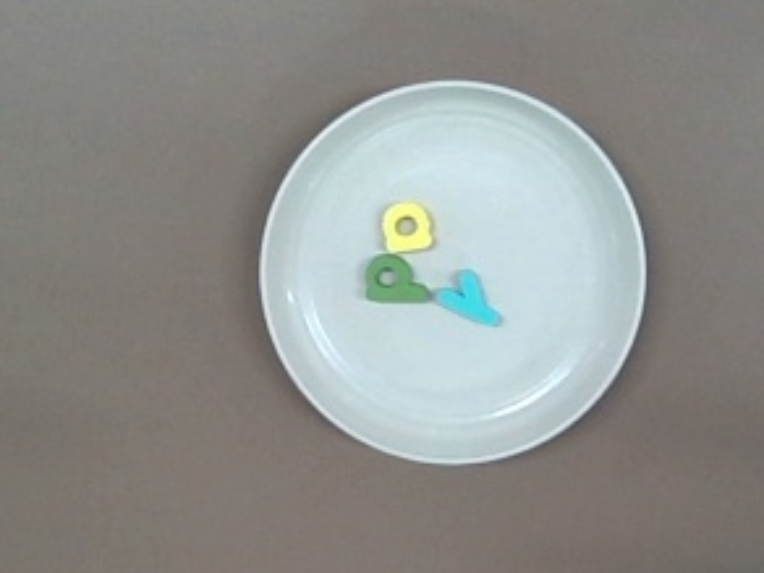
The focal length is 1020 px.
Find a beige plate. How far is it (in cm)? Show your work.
Position in the image: (558, 372)
Edge pixels: (260, 273), (644, 273)
Span in the image = 644 - 260 = 384 px
Actual span: about 19.9 cm
Distance = focal length * actual span / span in the image = 1020 * 19.9 / 384 = 52.9 cm
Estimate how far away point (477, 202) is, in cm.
52.8
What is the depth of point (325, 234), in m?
0.535
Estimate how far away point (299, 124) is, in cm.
52.6
